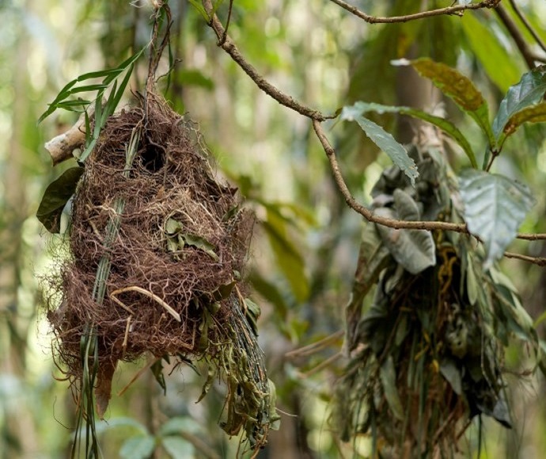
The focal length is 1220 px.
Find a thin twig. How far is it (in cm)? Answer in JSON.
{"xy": [149, 296], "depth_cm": 106.1}
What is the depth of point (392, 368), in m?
1.428
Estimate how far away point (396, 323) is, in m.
1.432
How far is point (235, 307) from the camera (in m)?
1.136
